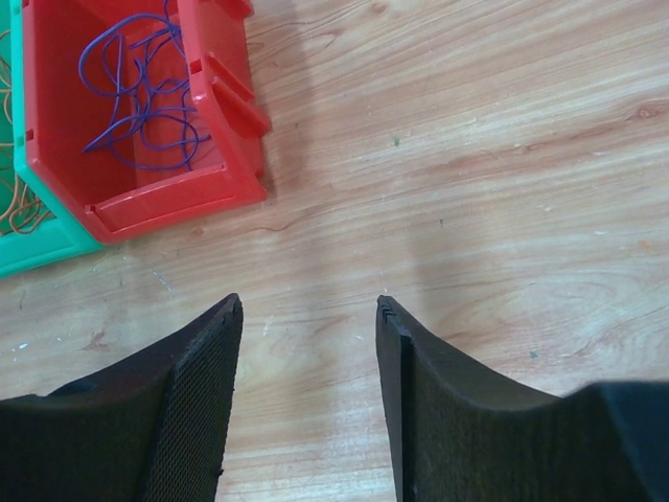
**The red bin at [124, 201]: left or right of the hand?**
Left, as far as I can tell.

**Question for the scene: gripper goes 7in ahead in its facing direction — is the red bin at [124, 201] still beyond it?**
No

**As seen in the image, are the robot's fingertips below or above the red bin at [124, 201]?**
In the image, the robot's fingertips are below the red bin at [124, 201].

